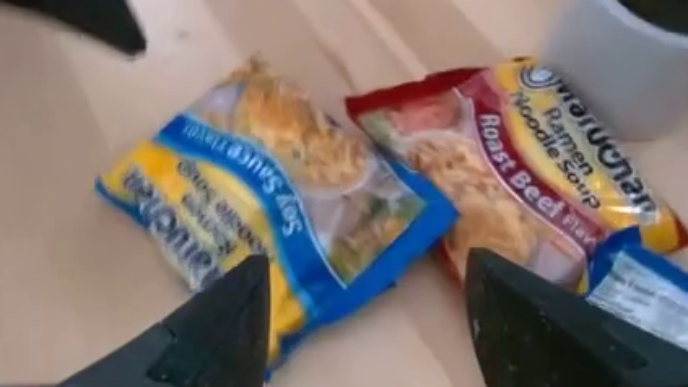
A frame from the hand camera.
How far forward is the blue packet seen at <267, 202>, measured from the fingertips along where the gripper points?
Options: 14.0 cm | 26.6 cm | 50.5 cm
14.0 cm
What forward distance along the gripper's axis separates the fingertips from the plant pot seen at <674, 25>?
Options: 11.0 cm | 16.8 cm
16.8 cm
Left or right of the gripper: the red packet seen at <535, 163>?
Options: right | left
right
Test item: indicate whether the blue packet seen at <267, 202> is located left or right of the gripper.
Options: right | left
left
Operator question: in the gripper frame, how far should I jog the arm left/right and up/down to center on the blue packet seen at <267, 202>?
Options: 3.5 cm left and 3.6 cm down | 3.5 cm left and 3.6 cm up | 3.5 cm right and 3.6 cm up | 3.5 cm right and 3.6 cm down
3.5 cm left and 3.6 cm down
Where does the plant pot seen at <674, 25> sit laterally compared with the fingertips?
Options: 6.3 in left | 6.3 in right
6.3 in right
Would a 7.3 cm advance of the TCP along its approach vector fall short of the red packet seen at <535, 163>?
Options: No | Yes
Yes
